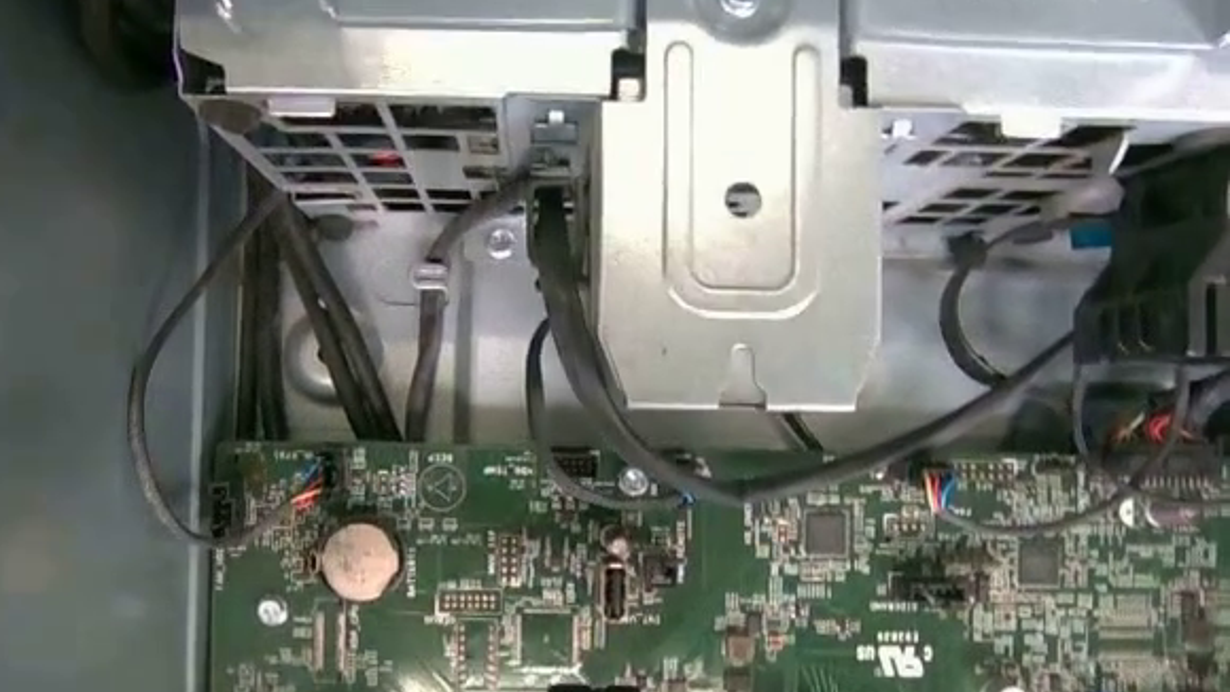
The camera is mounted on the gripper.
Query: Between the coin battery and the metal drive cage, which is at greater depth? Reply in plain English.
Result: The more distant is the coin battery.
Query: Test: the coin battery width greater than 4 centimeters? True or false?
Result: false
